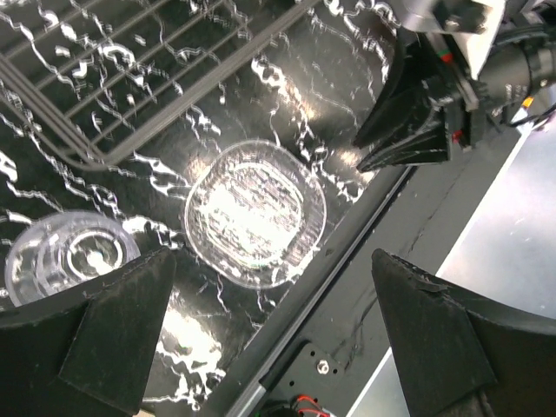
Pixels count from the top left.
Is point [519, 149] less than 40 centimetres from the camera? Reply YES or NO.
NO
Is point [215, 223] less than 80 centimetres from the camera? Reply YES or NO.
YES
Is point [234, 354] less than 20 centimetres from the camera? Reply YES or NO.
NO
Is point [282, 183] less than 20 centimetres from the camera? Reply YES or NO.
NO
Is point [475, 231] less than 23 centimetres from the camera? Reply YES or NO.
NO
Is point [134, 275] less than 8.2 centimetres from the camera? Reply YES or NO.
NO
